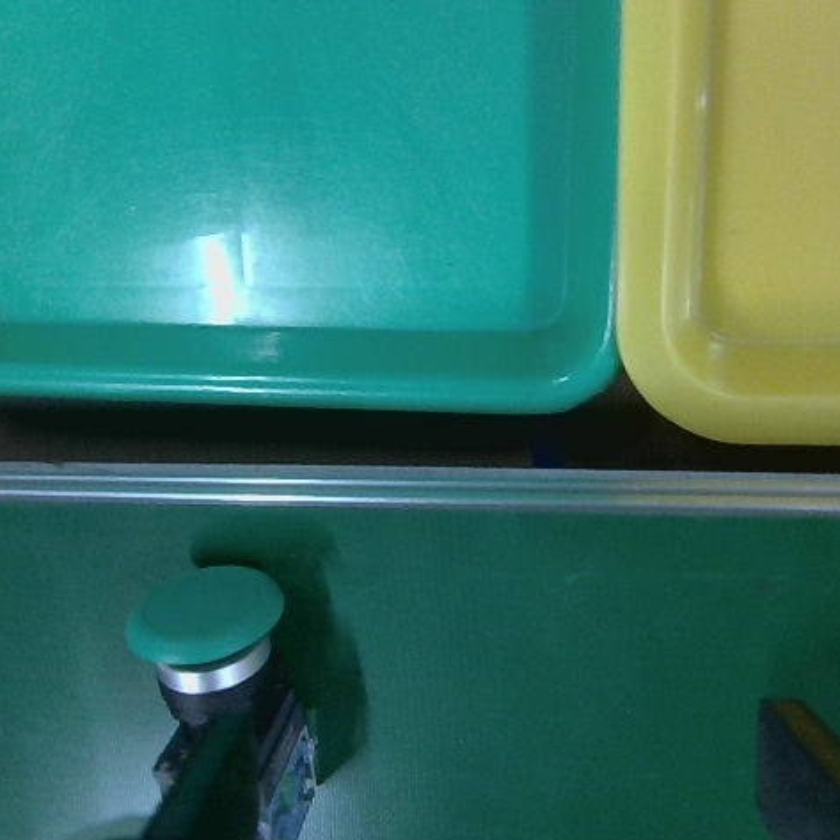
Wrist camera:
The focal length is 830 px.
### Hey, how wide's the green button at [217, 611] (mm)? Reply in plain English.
To grasp the green button at [217, 611], the gripper must open about 39 mm.

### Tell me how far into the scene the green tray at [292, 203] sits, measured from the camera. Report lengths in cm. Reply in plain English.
In this image, the depth of the green tray at [292, 203] is roughly 26.3 cm.

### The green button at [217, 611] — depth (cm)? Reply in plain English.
From the lens, the green button at [217, 611] is about 21.8 cm away.

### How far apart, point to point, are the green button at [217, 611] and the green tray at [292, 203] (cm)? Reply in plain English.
The vector from the green button at [217, 611] to the green tray at [292, 203] has a length of 12.9 cm.

